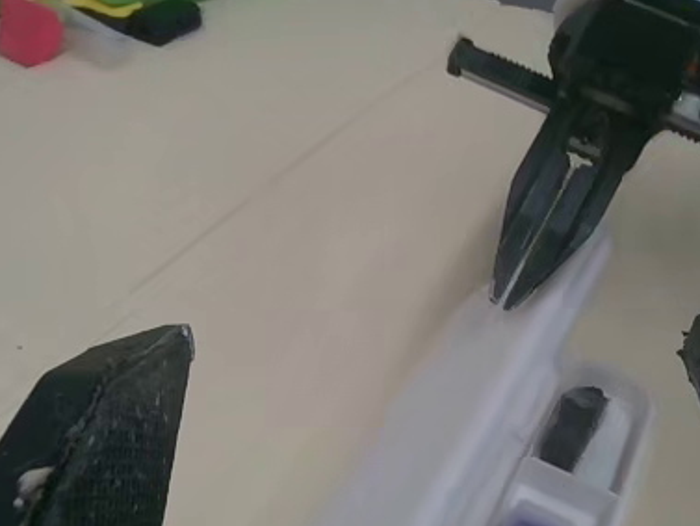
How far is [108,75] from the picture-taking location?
0.59 meters

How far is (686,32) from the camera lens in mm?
230

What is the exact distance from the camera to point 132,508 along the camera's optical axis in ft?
0.26

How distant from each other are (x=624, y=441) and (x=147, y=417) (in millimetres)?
262

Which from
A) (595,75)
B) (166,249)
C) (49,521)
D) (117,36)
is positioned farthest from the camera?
(117,36)

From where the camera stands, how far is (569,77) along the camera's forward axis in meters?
0.25

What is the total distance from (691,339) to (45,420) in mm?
84

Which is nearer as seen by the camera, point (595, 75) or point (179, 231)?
point (595, 75)

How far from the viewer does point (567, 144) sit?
0.866ft

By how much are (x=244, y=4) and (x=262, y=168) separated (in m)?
0.31

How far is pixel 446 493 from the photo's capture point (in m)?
0.27

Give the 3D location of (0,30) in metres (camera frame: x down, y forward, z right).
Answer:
(-0.191, 0.615, -0.285)

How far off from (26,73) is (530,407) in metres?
0.49

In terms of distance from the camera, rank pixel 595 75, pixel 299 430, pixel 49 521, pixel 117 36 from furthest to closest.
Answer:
pixel 117 36
pixel 299 430
pixel 595 75
pixel 49 521

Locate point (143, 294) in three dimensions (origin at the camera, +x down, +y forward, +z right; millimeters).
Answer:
(16, 378, -104)

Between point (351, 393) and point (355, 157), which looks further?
point (355, 157)

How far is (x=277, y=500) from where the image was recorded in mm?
275

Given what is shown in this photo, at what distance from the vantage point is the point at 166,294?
0.38m

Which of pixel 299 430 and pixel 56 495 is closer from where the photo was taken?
pixel 56 495

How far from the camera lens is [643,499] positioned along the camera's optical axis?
281mm

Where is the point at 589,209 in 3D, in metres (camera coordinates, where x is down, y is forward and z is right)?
(-0.020, 0.269, 0.090)

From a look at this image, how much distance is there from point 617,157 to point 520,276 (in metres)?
0.06

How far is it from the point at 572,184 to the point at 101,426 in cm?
22.8
